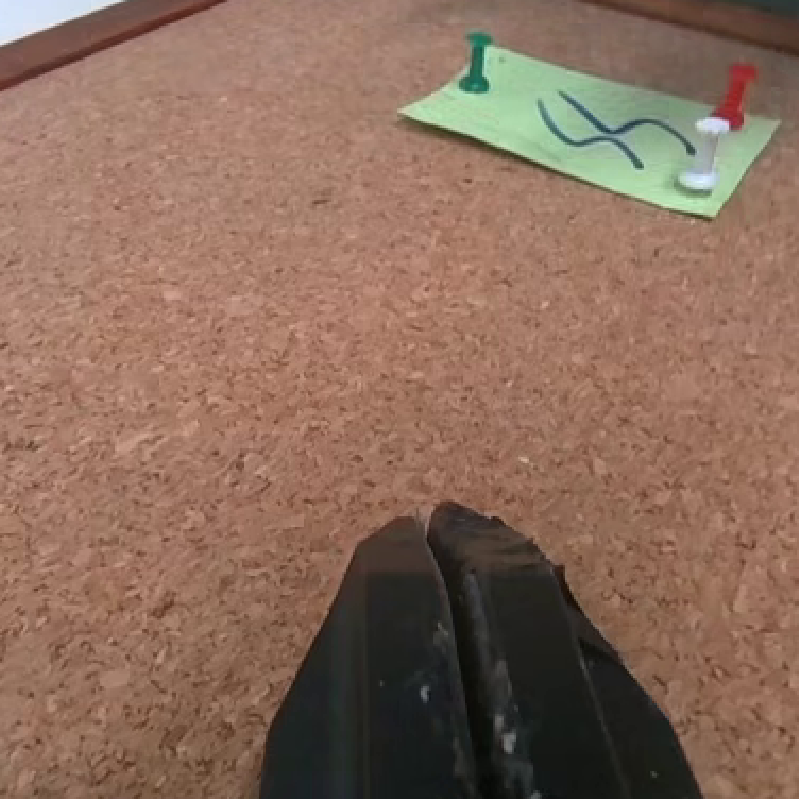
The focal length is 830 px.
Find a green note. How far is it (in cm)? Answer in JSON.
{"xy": [591, 128], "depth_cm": 18.6}
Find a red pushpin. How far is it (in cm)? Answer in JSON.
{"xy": [738, 94], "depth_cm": 18.7}
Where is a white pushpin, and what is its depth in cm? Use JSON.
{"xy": [706, 151], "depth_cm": 16.6}
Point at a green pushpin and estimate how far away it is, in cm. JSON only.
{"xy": [477, 58], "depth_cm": 19.9}
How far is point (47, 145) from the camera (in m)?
0.180
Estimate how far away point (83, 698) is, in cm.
9.4
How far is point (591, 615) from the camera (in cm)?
10.2
